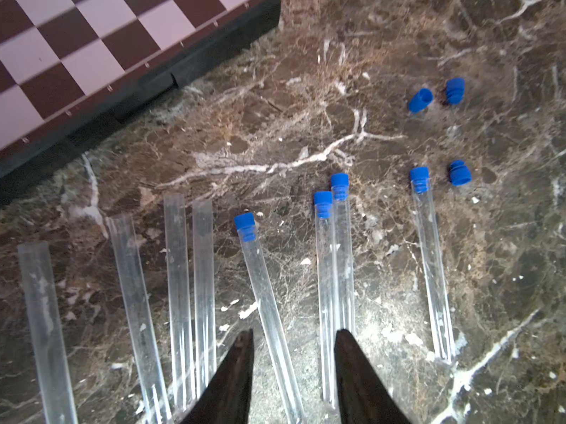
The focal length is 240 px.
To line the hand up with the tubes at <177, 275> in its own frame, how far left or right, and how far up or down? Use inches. 3.5 inches left, 1.7 inches down
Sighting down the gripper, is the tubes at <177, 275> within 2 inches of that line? no
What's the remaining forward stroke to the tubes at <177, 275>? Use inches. roughly 3.2 inches
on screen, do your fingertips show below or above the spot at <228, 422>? above
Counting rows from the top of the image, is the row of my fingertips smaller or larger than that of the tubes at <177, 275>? larger
